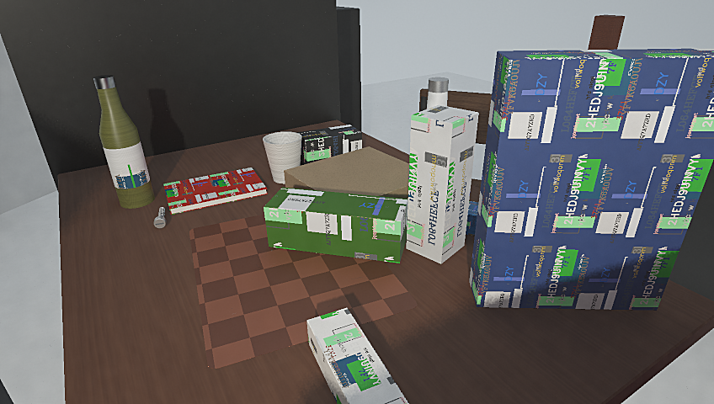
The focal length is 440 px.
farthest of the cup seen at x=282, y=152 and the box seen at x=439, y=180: The cup
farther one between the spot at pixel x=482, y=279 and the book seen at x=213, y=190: The book seen at x=213, y=190
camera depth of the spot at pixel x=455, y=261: 639 mm
